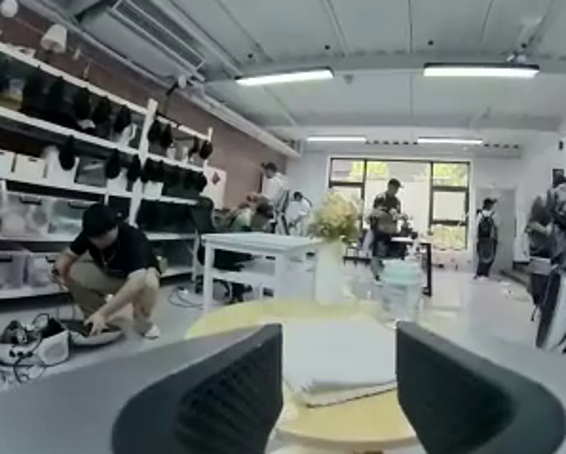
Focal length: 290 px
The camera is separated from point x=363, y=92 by 151.1 inches.
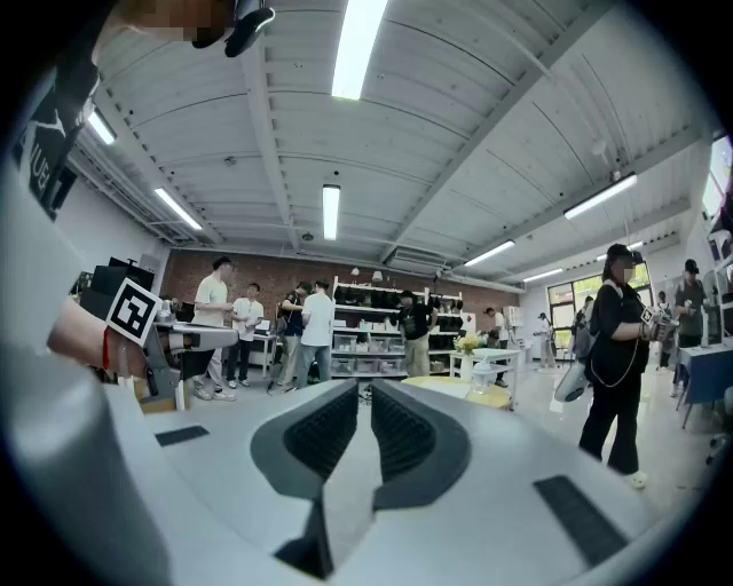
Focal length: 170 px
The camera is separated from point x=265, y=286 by 140.0 inches.
